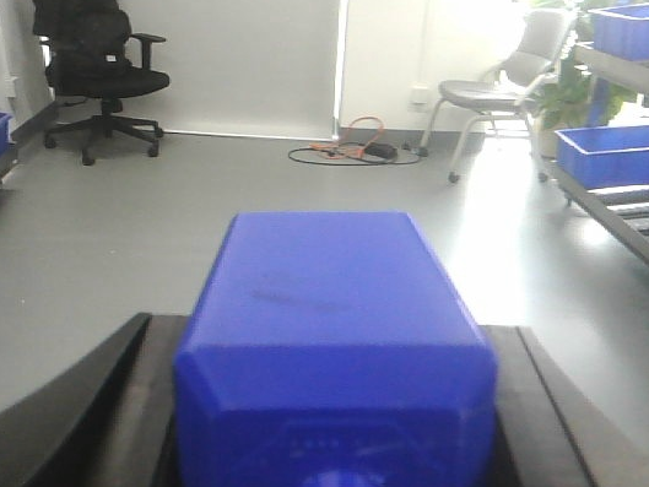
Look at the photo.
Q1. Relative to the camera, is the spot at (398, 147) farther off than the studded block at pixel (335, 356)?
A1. Yes

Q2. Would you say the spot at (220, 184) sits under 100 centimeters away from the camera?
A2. No

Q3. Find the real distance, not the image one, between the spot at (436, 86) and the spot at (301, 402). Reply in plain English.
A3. Somewhere around 339 centimeters.

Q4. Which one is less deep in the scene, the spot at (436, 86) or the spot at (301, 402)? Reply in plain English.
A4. Should be the spot at (301, 402).

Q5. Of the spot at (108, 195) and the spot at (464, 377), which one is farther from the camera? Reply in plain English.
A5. The spot at (108, 195) is farther.

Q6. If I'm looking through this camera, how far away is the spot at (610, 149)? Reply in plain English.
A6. Its depth is about 262 centimeters.

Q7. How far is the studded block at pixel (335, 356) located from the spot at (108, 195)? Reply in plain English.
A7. I get 270 centimeters.

